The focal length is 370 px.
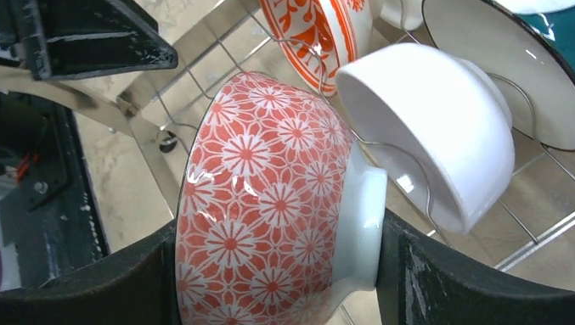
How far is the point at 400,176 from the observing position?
267 mm

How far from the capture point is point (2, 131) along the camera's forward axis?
0.410 meters

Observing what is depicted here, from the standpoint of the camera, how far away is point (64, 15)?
0.690 ft

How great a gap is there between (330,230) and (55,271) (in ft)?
1.309

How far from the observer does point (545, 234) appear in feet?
0.781

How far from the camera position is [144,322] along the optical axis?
8.2 centimetres

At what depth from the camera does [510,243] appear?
0.244 m

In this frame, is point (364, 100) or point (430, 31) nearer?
point (364, 100)

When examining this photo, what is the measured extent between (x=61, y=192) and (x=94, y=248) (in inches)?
3.57

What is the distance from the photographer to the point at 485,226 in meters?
0.253

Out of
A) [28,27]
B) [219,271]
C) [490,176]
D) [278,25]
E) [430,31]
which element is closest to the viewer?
[219,271]

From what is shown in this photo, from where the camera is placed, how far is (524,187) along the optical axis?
0.251 meters

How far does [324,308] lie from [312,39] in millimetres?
247

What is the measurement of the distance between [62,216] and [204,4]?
28.9cm

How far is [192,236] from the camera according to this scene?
9.4cm

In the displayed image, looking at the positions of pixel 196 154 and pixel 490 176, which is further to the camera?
pixel 490 176

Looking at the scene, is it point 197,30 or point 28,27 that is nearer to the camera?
point 28,27

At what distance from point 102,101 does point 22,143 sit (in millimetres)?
208

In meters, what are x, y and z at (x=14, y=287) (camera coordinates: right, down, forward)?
(-0.306, 0.140, 0.406)

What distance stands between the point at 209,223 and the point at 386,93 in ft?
0.336

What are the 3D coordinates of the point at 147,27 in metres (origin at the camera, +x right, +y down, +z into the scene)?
(-0.088, -0.085, 0.235)

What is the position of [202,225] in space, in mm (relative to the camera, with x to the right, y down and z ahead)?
(-22, 16, 95)

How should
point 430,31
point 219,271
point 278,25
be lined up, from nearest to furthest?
point 219,271 < point 430,31 < point 278,25
